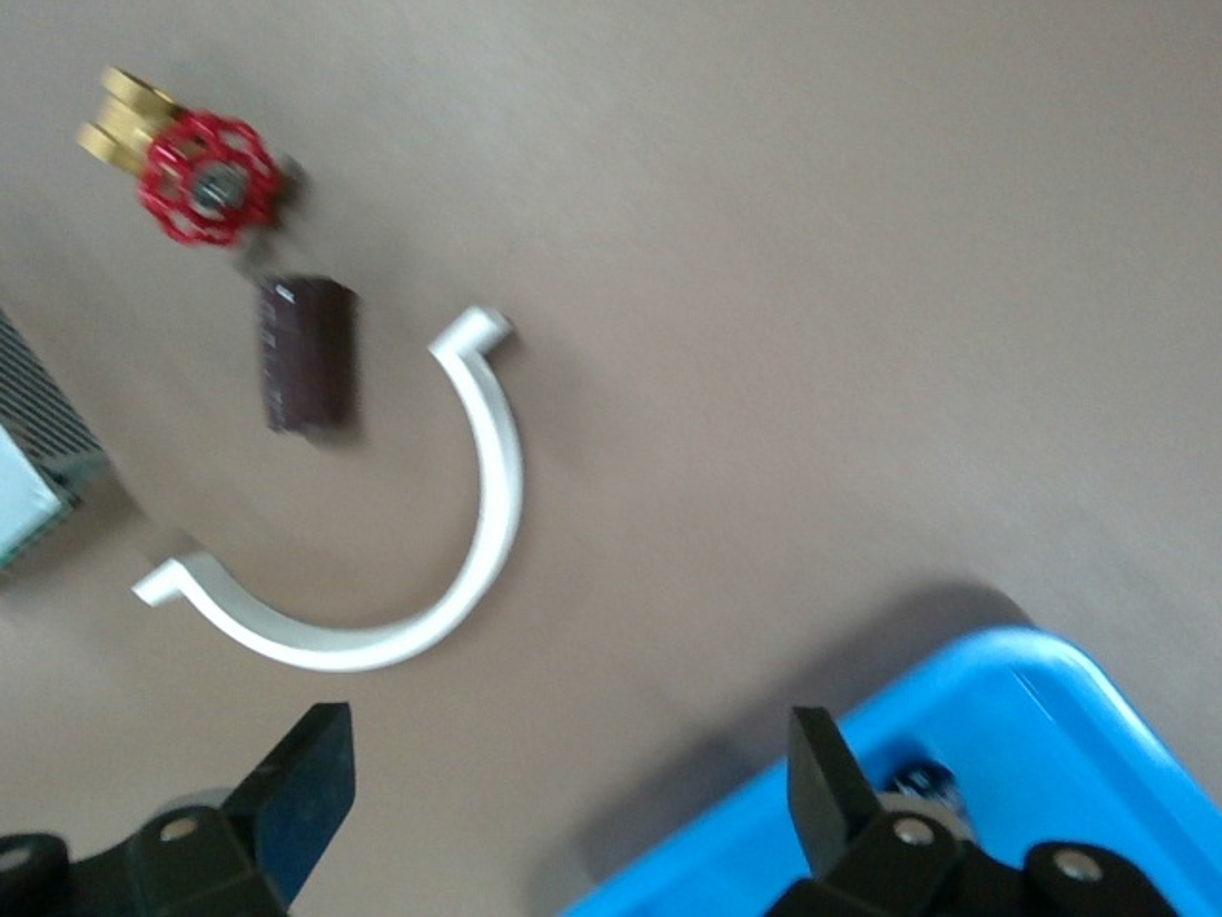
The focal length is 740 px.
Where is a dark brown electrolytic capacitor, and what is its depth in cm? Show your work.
Position in the image: (308, 354)
Endpoints: (306, 276), (306, 436)
Apparent span = 436 − 276 = 160 px
Actual span ≈ 6.3 cm
Distance from the camera = focal length × actual span / apparent span = 740 × 6.3 / 160 = 29.1 cm
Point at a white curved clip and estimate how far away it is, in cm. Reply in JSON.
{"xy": [461, 597], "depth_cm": 29.8}
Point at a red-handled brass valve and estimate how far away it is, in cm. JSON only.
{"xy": [193, 170], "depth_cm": 26.5}
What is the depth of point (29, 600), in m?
0.353
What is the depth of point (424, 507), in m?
0.320
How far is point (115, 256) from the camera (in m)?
0.319
